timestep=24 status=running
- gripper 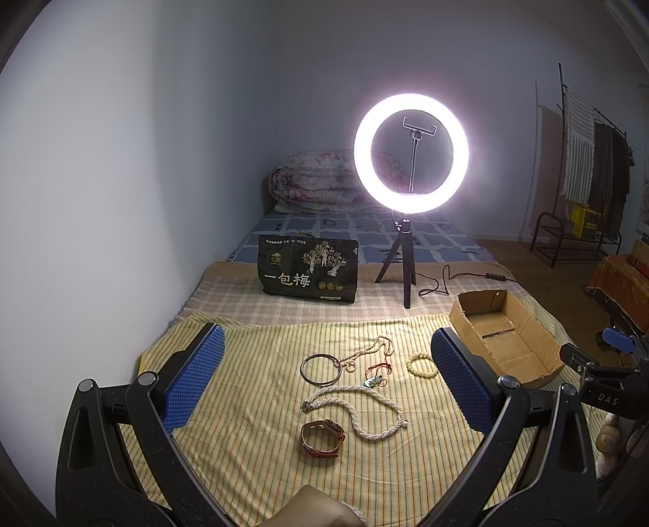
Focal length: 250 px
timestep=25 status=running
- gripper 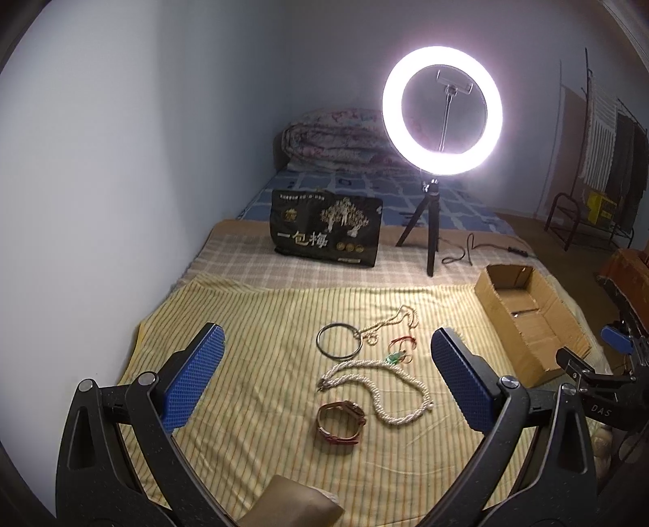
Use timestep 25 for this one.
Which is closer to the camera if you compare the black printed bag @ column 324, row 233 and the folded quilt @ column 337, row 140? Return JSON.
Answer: {"answer": "black printed bag"}
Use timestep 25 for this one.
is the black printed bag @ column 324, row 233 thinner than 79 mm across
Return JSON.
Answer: {"answer": false}
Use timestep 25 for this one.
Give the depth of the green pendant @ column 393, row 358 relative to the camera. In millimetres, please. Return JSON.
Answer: {"answer_mm": 338}
